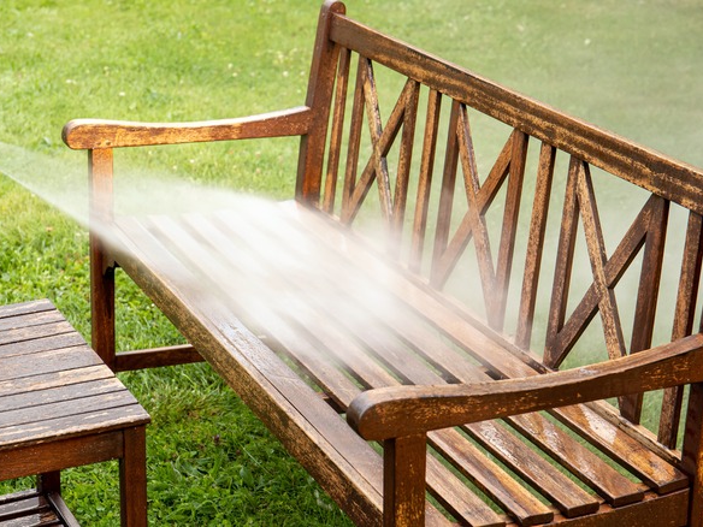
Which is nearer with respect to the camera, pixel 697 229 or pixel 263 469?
pixel 697 229

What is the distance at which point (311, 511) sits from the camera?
3.71 metres

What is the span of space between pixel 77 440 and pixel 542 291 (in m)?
3.27

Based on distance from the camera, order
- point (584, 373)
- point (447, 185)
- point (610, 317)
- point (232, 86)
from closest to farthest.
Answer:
point (584, 373) → point (610, 317) → point (447, 185) → point (232, 86)

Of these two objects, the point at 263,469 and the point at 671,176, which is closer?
the point at 671,176

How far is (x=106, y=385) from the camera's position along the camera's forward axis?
2.88 metres

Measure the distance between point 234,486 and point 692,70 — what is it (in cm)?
627

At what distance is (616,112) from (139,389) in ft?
15.3

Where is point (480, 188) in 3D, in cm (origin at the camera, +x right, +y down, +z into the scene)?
(40, -23, 352)

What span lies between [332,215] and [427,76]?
33.2 inches

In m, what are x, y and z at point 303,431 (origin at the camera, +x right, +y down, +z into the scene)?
(-0.11, 0.41, 2.76)

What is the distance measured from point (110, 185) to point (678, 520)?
2.32 meters

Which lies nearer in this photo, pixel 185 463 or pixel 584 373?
pixel 584 373

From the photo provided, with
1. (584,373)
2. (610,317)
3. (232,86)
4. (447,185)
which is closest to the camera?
(584,373)

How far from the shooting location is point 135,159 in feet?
22.8

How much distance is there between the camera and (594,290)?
297 centimetres

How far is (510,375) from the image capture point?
3082 mm

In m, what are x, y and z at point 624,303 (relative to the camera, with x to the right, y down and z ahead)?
(1.25, 0.18, 5.25)

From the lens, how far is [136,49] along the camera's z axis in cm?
897

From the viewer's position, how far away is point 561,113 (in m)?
3.06

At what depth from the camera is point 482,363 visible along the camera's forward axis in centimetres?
325

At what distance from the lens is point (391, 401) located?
2171mm

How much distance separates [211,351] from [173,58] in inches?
230
